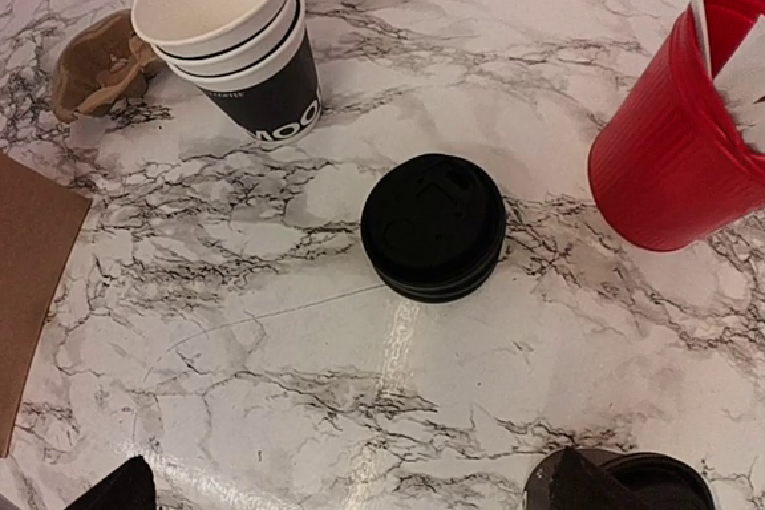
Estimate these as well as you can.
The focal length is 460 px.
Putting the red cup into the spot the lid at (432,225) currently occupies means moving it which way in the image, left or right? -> left
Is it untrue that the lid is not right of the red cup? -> no
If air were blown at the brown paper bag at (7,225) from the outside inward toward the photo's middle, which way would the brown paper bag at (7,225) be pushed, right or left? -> right
